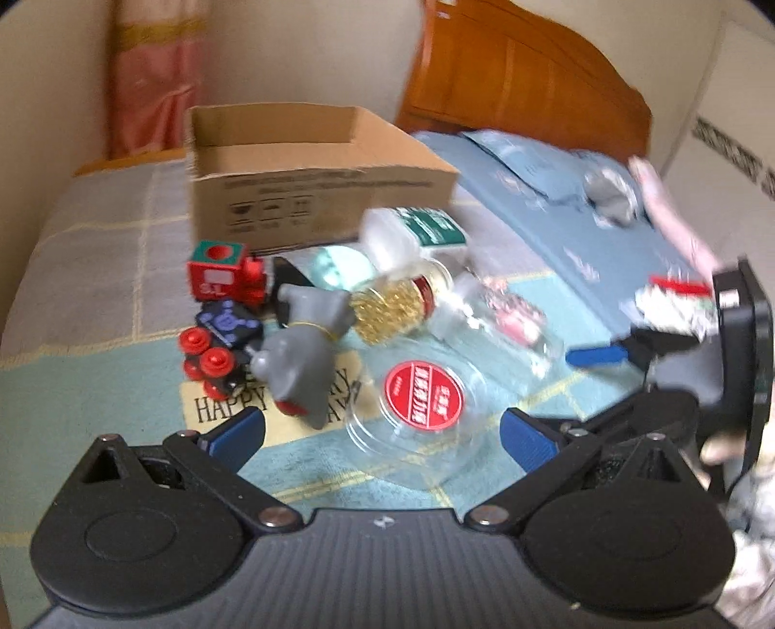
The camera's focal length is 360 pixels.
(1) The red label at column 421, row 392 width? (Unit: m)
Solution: 0.041 m
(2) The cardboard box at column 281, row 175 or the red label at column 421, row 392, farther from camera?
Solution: the cardboard box
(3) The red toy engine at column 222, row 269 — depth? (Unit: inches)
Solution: 8.1 in
